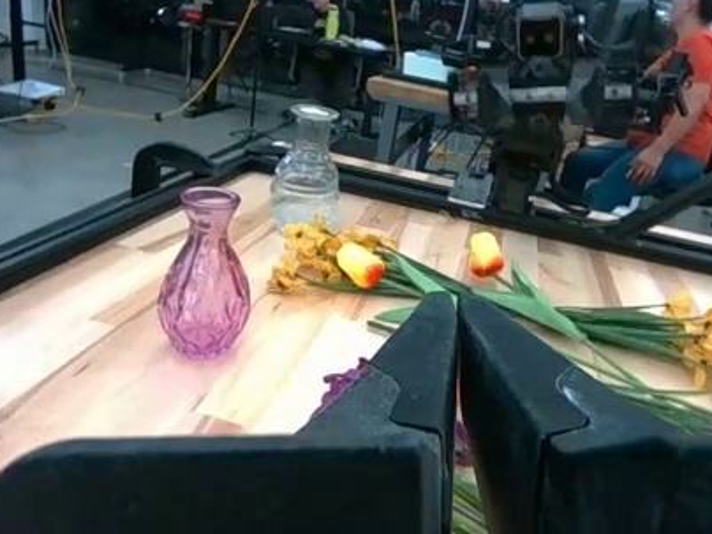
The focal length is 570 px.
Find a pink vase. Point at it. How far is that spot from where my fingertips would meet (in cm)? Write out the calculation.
Where the fingertips would meet: pixel (455, 322), depth ≈ 11.0 cm
Pink vase: pixel (207, 293), depth ≈ 36.8 cm
Forward = object depth − fingertip depth = 36.8 − 11.0 = 25.8 cm
Right of the fingertips ≈ -13.6 cm
Down from the fingertips ≈ 2.7 cm
Distance = √(forward² + right² + down²) = √(25.8² + (-13.6)² + 2.7²) = 29.3 cm
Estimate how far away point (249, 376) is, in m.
0.38
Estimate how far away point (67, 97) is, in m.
4.25
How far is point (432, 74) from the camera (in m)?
2.19
